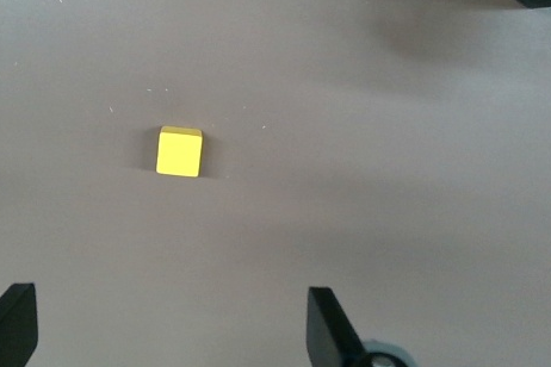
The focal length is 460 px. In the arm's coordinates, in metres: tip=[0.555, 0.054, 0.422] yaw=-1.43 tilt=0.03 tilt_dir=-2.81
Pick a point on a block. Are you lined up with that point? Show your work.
Block: pixel (180, 153)
Where the gripper would land: (192, 132)
Offset right in the image ~ -0.014 m
Offset up in the image ~ -0.022 m
Image right, in the arm's axes = (cos(yaw), sin(yaw)) = (cos(-1.43), sin(-1.43)) = (0.140, -0.990)
Image up, in the arm's axes = (-sin(yaw), cos(yaw)) = (0.990, 0.140)
Move = offset right * image right + offset up * image up = -0.014 * (0.140, -0.990) + (-0.022) * (0.990, 0.140) = (-0.024, 0.011) m
Goal = tip + move = (0.555, 0.054) + (-0.024, 0.011) = (0.531, 0.065) m
Distance to move = sqrt((-0.024)**2 + 0.011**2) = 0.026 m
Lined up (within 0.02 m)? 0.026 >= 0.02, so no
